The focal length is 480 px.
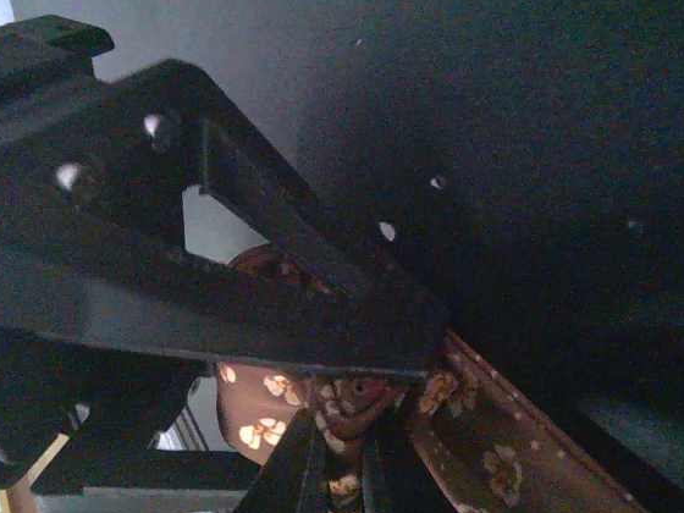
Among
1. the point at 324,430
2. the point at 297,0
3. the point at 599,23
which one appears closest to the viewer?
the point at 599,23

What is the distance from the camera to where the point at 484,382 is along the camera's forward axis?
0.264 ft

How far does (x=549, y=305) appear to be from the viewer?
0.072 metres

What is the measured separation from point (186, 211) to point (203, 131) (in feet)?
0.366

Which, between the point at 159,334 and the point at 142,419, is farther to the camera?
the point at 142,419

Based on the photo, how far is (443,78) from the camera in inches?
3.03

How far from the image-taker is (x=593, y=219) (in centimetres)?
6.3

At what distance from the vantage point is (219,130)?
93 millimetres

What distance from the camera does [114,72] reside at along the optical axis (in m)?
0.236

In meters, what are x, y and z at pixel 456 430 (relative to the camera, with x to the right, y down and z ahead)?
(0.020, 0.031, 0.085)

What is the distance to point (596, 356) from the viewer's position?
67mm

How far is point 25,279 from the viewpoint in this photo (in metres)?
0.060

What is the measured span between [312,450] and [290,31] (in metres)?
0.088

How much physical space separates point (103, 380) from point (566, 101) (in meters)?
0.114

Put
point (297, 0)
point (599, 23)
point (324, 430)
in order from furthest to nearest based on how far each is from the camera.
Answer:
point (297, 0)
point (324, 430)
point (599, 23)

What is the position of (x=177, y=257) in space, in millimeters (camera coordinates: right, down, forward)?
(-25, 0, 72)

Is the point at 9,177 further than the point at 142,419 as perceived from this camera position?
No

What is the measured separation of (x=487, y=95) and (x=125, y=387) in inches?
4.04

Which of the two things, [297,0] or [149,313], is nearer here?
[149,313]

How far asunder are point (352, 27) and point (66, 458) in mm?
106

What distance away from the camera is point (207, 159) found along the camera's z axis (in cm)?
9.7

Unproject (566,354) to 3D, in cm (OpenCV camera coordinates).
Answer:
(3.3, 1.5, 7.1)
